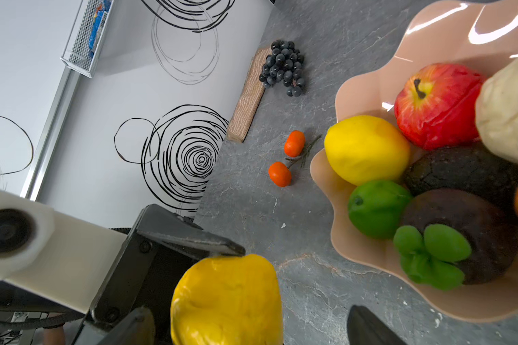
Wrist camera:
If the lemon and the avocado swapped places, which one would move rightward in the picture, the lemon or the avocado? the lemon
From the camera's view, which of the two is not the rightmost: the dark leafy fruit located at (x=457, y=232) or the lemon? the lemon
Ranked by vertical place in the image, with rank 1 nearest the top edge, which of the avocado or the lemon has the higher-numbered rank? the lemon
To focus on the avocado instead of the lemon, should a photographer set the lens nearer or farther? farther
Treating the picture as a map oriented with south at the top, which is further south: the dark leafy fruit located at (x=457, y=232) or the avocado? the avocado
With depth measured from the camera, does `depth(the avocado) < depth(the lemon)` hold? no
